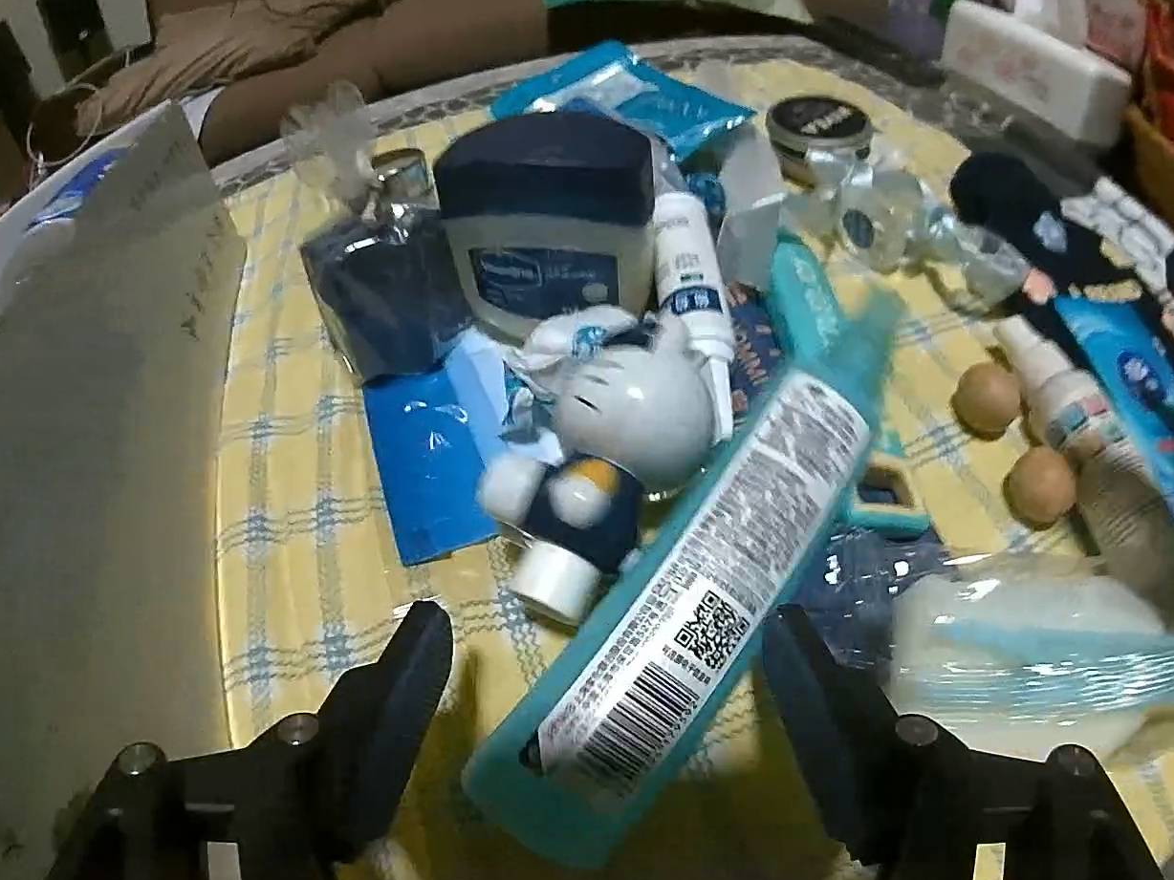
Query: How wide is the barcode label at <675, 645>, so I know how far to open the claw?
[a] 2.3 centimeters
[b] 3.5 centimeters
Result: a
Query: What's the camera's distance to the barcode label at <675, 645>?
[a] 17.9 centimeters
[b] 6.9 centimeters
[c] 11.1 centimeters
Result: c
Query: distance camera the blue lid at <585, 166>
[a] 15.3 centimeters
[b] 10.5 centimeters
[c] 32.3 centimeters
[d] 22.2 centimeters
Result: a
